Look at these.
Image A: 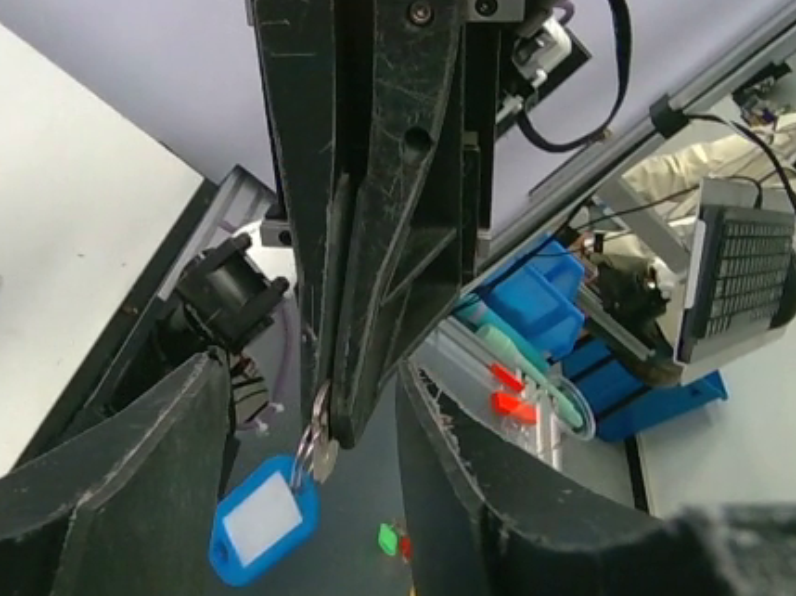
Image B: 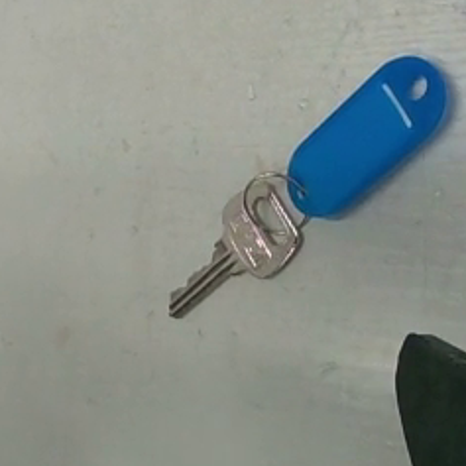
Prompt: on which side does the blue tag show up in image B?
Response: Right.

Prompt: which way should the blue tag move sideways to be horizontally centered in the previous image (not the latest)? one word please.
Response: Right.

